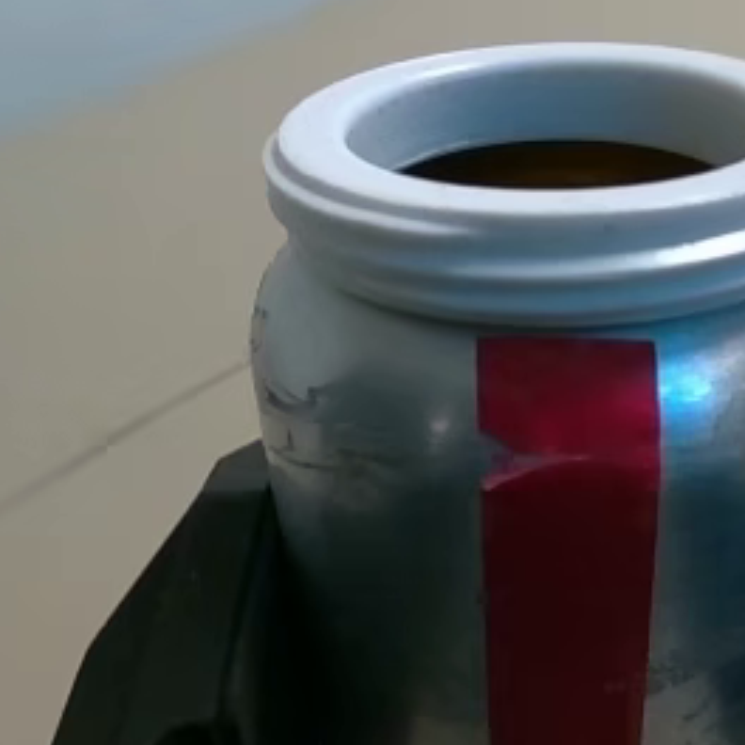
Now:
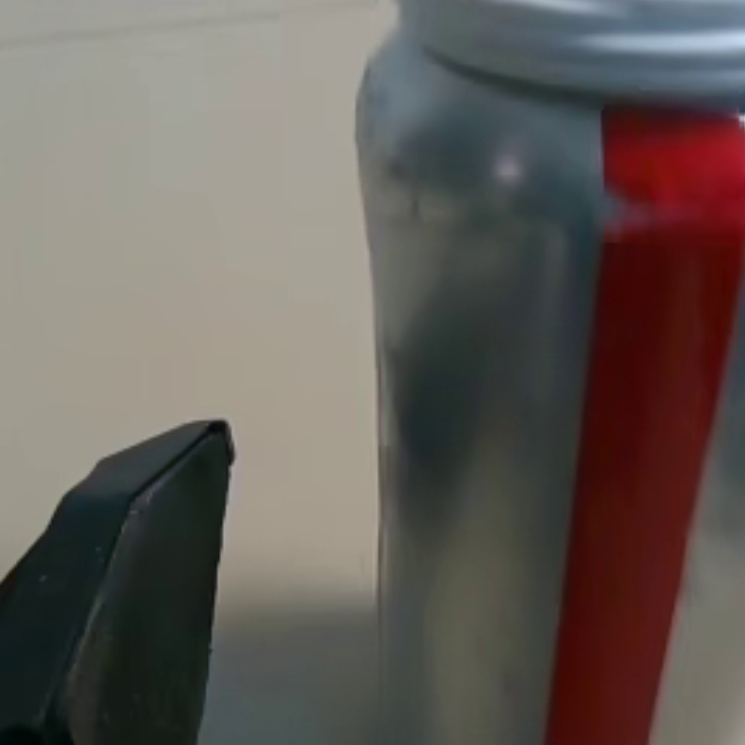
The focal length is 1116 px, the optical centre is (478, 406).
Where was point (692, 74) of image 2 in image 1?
moved
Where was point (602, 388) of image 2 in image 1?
moved
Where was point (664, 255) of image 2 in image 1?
moved
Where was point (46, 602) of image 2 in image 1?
on the gripper
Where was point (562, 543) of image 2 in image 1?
moved
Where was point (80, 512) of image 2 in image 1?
on the gripper
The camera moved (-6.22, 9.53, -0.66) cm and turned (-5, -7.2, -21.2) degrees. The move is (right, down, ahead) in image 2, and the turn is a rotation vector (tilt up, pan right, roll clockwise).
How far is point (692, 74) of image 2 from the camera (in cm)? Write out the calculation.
Same point in image 1: it moved, so can't triangulate
Depth by eye ≈ 8.2 cm
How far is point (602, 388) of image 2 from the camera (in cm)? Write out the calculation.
Same point in image 1: it moved, so can't triangulate
Depth by eye ≈ 9.0 cm
